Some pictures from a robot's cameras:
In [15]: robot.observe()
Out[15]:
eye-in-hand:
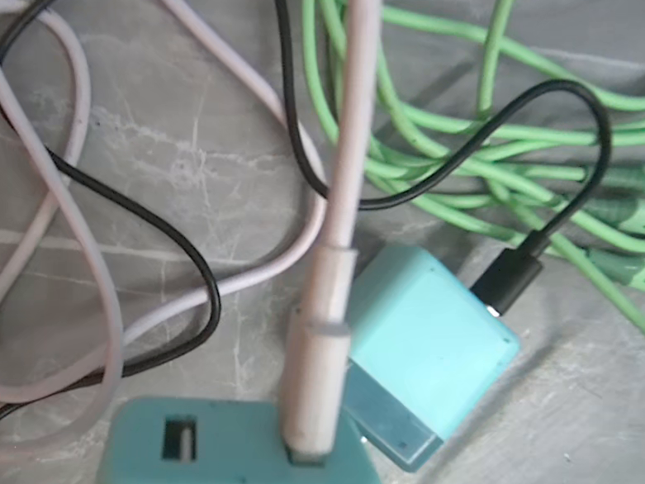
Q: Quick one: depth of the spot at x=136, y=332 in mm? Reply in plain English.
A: That's 141 mm.
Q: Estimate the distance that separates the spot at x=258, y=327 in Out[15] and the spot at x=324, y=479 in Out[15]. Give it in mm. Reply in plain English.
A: They're about 90 mm apart.
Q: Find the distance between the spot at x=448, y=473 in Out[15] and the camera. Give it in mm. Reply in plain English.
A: It's roughly 180 mm from the lens.
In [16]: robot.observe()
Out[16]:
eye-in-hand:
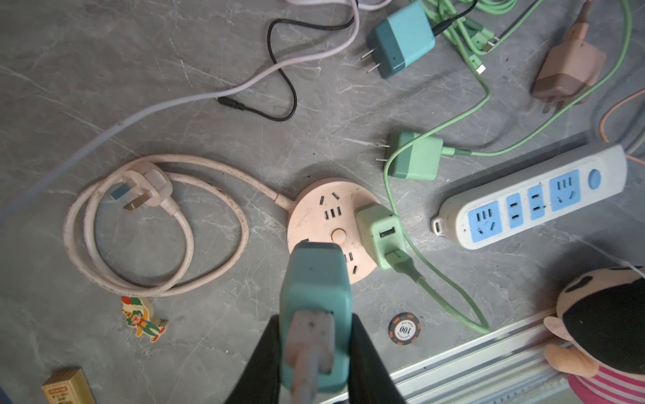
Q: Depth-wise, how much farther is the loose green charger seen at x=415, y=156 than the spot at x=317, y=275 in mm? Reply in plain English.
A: That's about 131 mm.
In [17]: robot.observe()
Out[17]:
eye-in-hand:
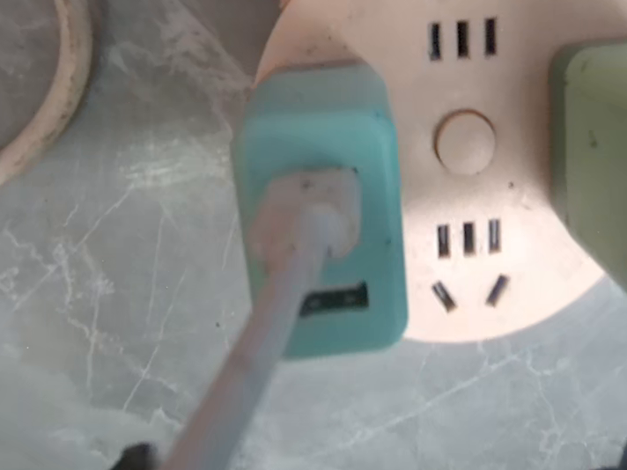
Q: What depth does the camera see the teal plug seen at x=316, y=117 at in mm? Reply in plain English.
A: That's 88 mm.
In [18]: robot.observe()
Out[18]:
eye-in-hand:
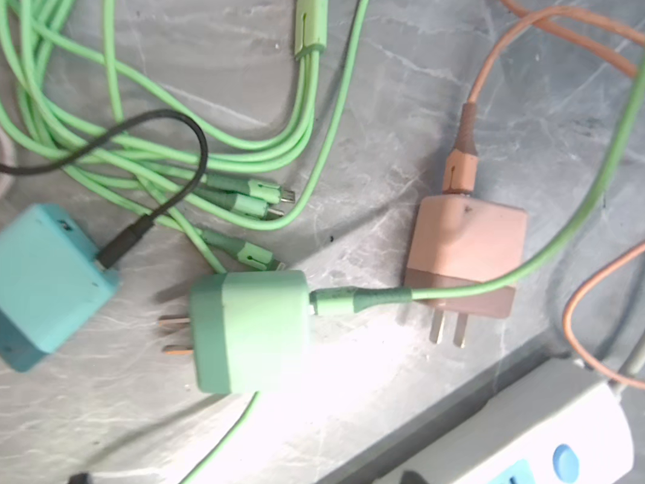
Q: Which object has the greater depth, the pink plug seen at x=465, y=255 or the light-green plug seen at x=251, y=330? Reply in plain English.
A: The pink plug is deeper.
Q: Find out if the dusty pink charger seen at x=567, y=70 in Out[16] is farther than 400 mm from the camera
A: no
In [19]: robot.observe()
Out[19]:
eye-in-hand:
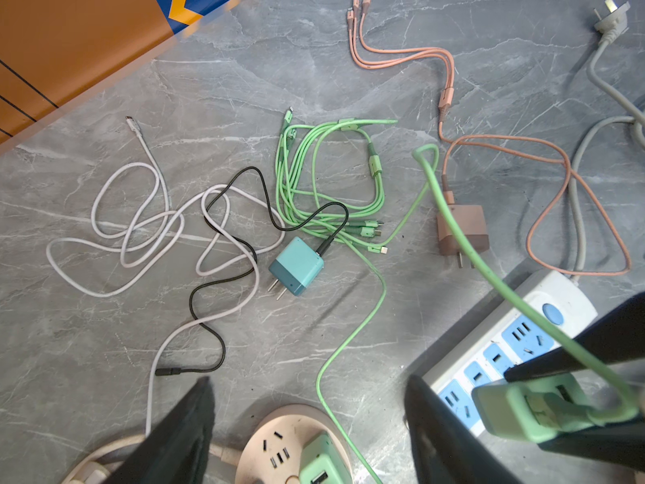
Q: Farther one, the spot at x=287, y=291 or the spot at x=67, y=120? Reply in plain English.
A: I'd go with the spot at x=67, y=120.
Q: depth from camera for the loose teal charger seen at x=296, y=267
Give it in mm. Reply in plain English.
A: It's 274 mm away.
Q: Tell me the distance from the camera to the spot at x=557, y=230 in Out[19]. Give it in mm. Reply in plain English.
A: Its depth is about 310 mm.
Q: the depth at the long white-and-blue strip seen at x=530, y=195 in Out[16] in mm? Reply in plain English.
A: About 230 mm from the camera.
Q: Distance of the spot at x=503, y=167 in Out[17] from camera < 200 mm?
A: yes
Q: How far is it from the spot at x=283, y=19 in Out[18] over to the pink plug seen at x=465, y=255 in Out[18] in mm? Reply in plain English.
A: Around 121 mm.
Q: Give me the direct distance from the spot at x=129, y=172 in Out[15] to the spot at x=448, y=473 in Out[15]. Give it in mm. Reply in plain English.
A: Looks like 131 mm.
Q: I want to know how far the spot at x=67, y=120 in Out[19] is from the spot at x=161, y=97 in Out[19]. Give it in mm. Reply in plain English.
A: approx 131 mm
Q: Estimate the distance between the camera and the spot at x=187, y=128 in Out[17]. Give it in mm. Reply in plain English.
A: Depth: 164 mm.
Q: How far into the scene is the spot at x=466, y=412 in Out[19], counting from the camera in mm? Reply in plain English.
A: I'd estimate 242 mm.
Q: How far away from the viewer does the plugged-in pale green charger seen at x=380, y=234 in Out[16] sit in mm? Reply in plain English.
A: The camera is 177 mm from the plugged-in pale green charger seen at x=380, y=234 in Out[16].
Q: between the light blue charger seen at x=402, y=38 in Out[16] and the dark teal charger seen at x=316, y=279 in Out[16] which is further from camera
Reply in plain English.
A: I think the light blue charger.
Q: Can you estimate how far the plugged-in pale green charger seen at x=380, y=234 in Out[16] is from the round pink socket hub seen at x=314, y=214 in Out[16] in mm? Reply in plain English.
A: Somewhere around 64 mm.
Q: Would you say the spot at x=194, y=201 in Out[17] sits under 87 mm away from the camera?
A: no
